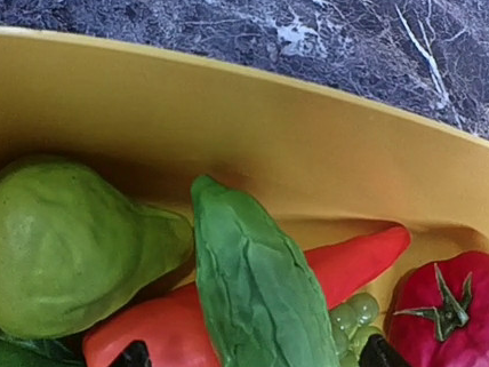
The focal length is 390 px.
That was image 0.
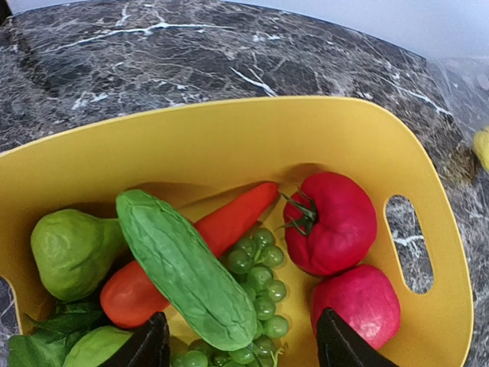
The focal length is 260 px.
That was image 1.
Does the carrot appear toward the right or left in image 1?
Left
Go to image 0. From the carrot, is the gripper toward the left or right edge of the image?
Left
